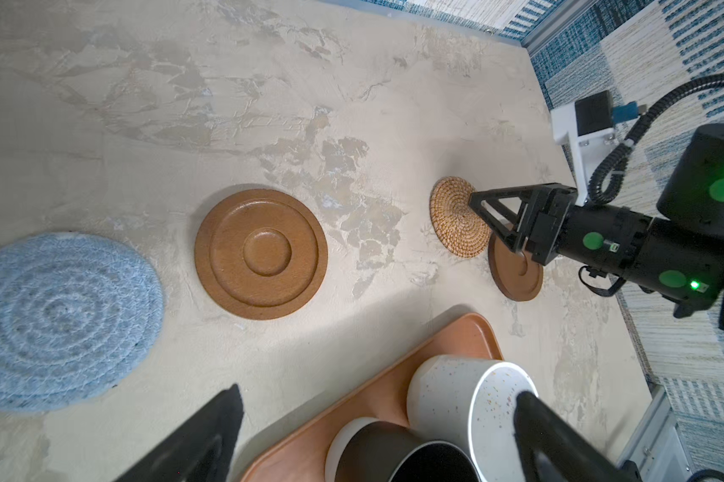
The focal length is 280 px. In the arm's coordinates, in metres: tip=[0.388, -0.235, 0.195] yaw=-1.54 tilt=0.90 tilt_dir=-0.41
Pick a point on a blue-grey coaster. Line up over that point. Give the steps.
Blue-grey coaster: pixel (61, 320)
Spot straight below the gripper: (276, 371)
Error right in the image ≈ -0.138 m
Error up in the image ≈ 0.034 m
Image right, in the arm's axes = (cos(yaw), sin(yaw)) = (cos(-1.54), sin(-1.54)) = (0.031, -1.000)
Image up, in the arm's axes = (-sin(yaw), cos(yaw)) = (1.000, 0.031)
Move = error right × image right + error up × image up = -0.138 × (0.031, -1.000) + 0.034 × (1.000, 0.031) = (0.030, 0.139) m
Target = tip + move = (0.388, -0.235) + (0.030, 0.139) = (0.418, -0.096) m
Length of the move = √(0.030² + 0.139²) = 0.142 m
Lined up before the move (within 0.02 m)? 0.142 ≥ 0.02, so no
